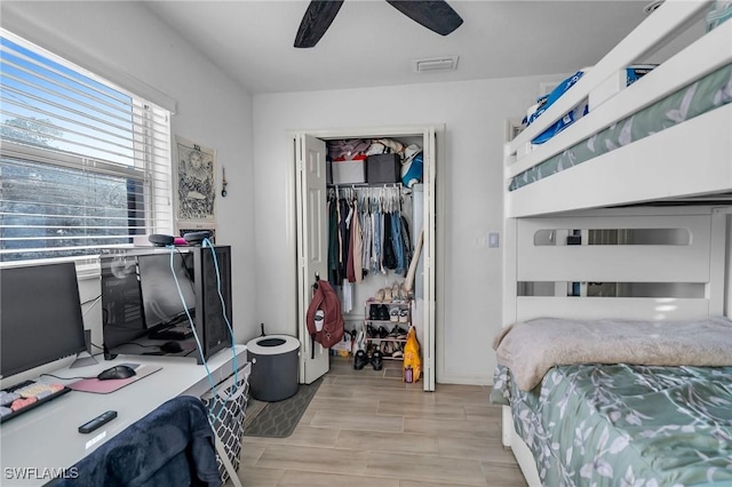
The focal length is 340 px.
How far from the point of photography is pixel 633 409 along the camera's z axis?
1.01 metres

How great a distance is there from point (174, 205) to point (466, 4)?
1.96 m

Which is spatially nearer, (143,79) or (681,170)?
(681,170)

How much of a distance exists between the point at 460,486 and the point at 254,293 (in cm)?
207

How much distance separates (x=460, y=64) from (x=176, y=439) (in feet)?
8.75

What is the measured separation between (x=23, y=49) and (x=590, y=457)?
94.5 inches

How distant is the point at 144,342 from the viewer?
1476mm

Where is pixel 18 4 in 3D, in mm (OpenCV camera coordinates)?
(-1256, -867, 1216)

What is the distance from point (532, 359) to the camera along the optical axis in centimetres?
143

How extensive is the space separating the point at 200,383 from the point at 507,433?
5.43 ft

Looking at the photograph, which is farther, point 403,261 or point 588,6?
point 403,261

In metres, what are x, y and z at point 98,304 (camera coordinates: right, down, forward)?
(-1.19, 0.27, 1.50)

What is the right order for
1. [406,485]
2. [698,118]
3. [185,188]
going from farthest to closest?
1. [185,188]
2. [406,485]
3. [698,118]

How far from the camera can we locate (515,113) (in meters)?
2.66

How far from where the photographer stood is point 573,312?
71.6 inches

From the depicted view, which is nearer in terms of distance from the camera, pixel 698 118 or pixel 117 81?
pixel 698 118

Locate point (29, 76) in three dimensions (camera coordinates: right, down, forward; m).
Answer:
(-1.28, -0.64, 1.28)

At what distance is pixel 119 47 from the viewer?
1624 millimetres

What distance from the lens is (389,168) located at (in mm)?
3016

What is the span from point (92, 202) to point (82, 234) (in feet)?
0.52

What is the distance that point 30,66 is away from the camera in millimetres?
1286

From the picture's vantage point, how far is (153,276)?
152 cm

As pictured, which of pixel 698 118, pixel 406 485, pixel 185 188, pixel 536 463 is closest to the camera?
pixel 698 118
